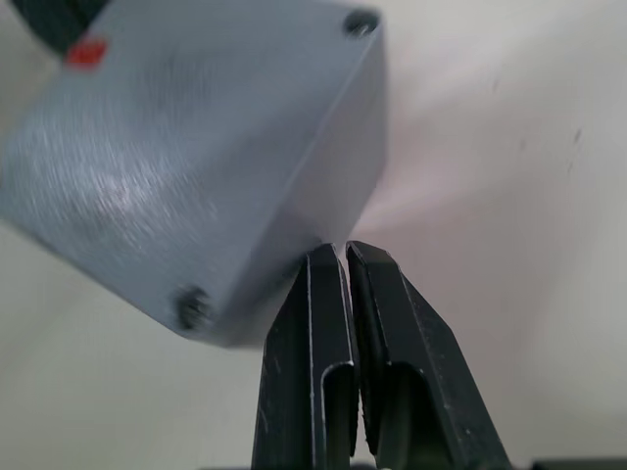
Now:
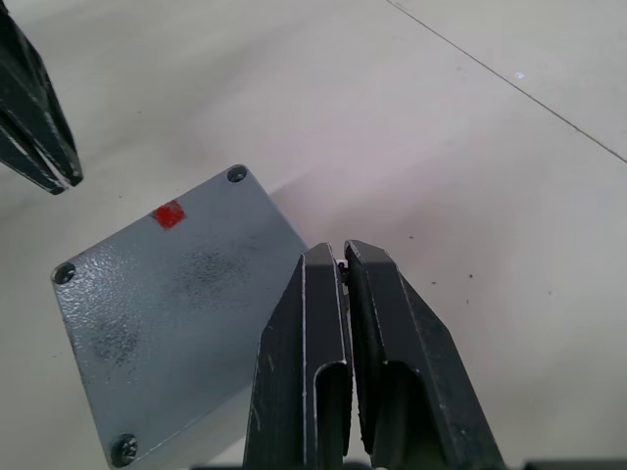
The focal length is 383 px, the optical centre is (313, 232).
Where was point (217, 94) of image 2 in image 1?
out of view
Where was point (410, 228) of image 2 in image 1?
[509, 83]
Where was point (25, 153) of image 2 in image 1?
moved
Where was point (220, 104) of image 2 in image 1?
out of view
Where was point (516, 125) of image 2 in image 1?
out of view
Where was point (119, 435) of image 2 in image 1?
moved
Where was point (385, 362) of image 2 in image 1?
on the gripper
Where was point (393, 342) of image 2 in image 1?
on the gripper
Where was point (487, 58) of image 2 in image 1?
out of view
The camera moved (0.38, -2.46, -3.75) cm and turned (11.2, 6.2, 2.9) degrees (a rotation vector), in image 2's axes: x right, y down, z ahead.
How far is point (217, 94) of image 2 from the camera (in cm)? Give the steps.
In image 1: out of view, so can't triangulate
Estimated depth ≈ 24.1 cm
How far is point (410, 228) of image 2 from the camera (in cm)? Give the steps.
In image 1: (509, 83)
Lens distortion: small
Without the rotation = (509, 83) rotated by (-11.2, -6.2, -2.9) degrees = (445, 161)
Parallax in y = 161 - 228 = -67 px
Pixels from centre = 161 - 232 = -71 px
Depth = (focal length × move down - pixels from centre × move ahead) / parallax = (383 × (-2.46) - (-71) × (-3.75)) / (-67) = (-942.18 - 266.25) / (-67) = -1208.43 / (-67) = 18.0 cm
